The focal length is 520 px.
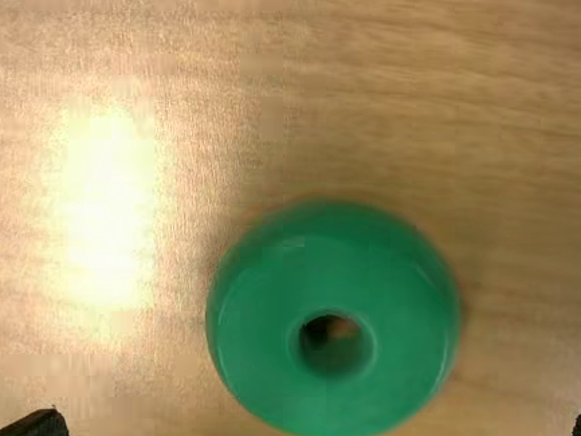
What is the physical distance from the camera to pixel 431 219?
0.121 metres

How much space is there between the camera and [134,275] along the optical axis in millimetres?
131

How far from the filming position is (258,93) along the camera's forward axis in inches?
4.58

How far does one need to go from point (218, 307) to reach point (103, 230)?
0.038m

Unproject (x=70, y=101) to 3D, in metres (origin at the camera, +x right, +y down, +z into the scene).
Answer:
(-0.049, -0.026, 0.120)

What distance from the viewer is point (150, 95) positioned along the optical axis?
4.66 inches

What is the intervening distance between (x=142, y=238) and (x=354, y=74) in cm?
6.3

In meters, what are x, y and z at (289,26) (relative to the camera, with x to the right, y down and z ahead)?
(0.000, -0.040, 0.112)

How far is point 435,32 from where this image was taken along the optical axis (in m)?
0.110

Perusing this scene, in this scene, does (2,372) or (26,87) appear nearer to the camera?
(26,87)

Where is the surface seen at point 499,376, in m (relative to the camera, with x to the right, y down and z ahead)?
(0.055, 0.041, 0.131)

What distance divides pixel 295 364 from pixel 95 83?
2.99 inches

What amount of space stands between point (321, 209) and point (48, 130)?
0.065 m

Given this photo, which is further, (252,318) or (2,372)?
(2,372)

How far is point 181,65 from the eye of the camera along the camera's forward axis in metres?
0.116

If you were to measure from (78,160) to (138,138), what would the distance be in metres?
0.016

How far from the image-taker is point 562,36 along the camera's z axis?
0.353ft

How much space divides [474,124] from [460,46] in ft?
0.055

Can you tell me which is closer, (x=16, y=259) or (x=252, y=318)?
(x=252, y=318)

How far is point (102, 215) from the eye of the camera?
127 millimetres

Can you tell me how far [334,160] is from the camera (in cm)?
11.9
